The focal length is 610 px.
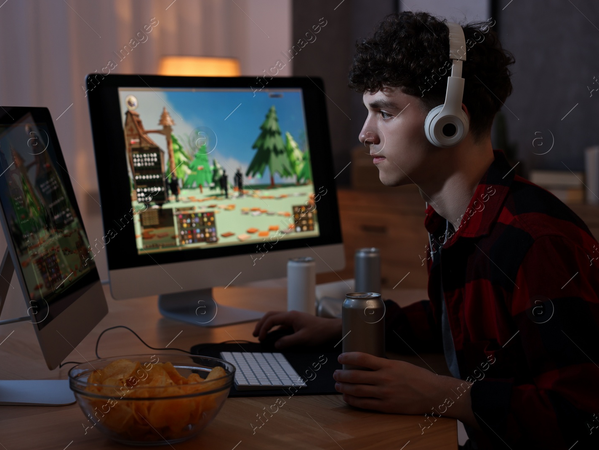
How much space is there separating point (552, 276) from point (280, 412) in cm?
40

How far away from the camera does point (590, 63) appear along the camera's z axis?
292 cm

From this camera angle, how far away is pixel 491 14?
129 inches

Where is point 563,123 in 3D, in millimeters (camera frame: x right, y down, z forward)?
(1317, -506, 3049)

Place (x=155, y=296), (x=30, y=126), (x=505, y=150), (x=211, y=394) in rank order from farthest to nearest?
(x=505, y=150) → (x=155, y=296) → (x=30, y=126) → (x=211, y=394)

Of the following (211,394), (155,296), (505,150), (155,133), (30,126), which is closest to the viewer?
(211,394)

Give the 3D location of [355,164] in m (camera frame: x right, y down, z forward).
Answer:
(0.32, -0.35, 3.49)

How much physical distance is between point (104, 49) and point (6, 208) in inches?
89.6

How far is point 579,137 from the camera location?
118 inches

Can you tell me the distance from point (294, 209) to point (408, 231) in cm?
166

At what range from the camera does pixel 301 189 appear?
1483mm

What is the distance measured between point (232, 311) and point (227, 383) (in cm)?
68

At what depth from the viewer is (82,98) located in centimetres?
279

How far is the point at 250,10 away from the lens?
3411 millimetres

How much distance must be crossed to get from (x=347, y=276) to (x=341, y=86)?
1315 mm

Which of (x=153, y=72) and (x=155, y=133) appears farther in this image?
(x=153, y=72)

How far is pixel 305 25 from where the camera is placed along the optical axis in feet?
12.3

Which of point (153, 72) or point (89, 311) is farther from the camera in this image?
point (153, 72)

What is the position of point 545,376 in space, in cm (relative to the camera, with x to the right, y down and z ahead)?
(31, 19, 78)

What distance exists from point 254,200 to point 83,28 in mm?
1840

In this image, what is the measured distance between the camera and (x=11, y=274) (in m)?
0.90

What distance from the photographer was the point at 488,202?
3.13 feet

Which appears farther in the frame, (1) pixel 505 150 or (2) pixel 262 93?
(1) pixel 505 150
